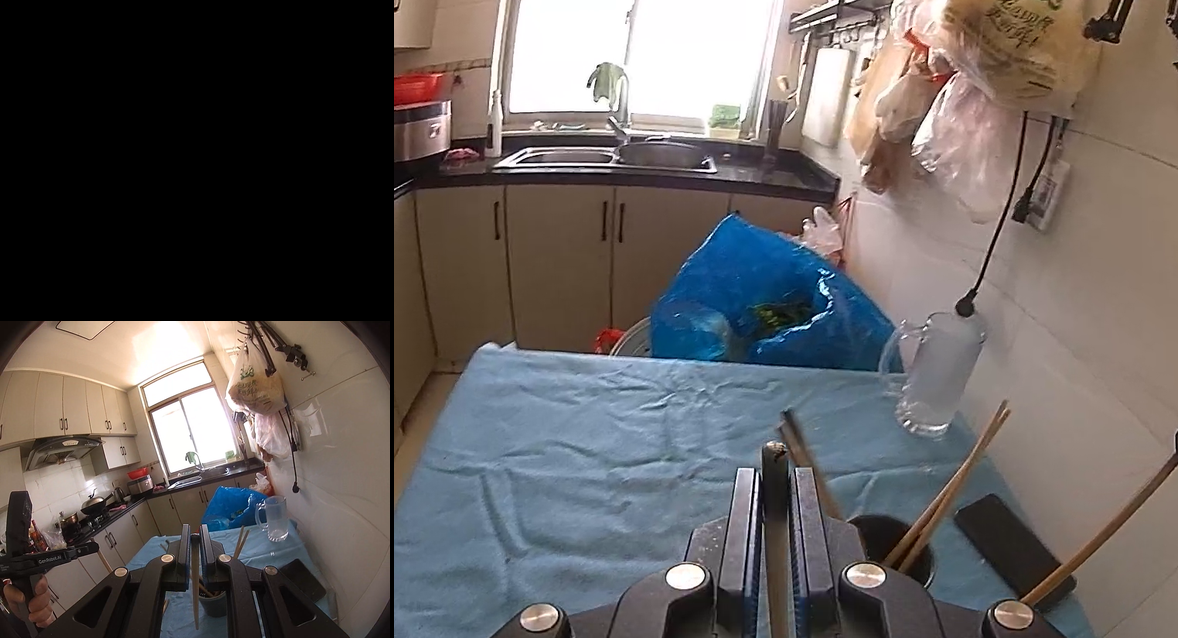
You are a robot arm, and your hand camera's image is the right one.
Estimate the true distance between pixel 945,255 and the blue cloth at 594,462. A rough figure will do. 759 mm.
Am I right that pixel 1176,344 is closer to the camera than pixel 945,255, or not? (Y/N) Y.
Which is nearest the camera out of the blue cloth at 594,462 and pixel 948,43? The blue cloth at 594,462.
